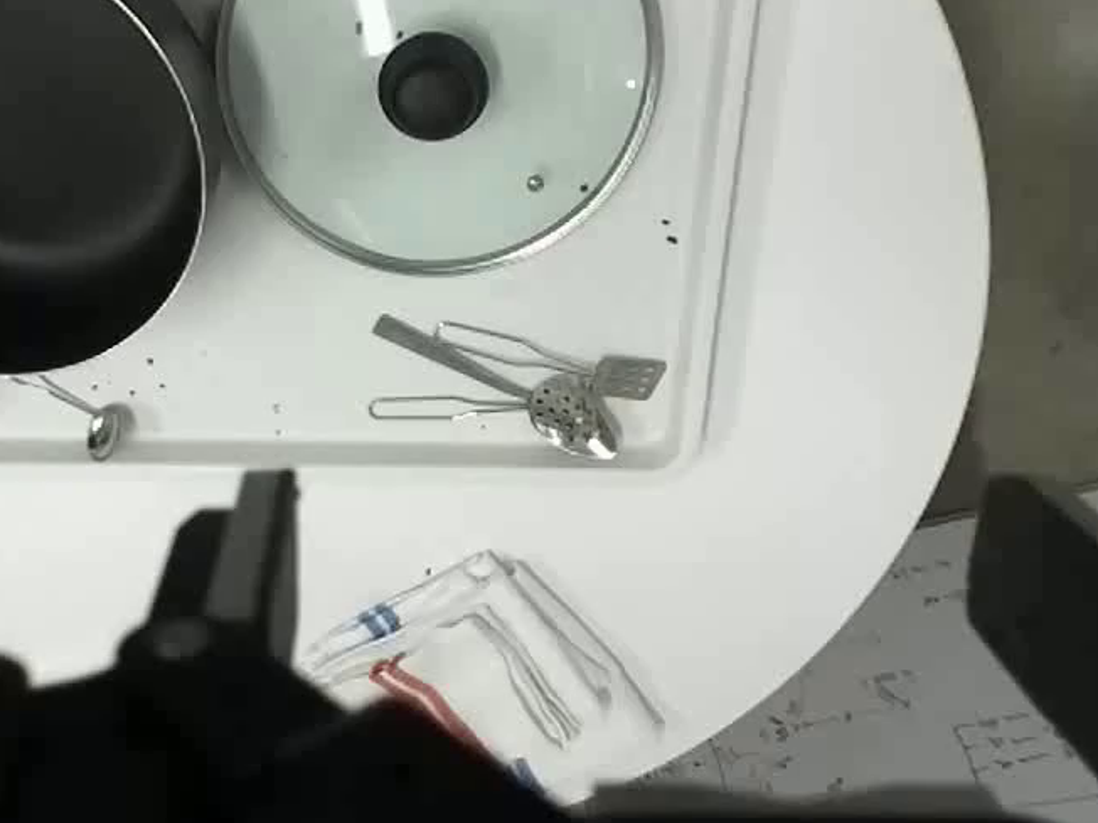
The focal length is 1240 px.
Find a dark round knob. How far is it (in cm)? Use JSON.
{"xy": [430, 68], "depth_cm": 64.1}
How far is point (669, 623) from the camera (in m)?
0.888
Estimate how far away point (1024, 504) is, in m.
0.148
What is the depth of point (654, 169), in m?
0.715
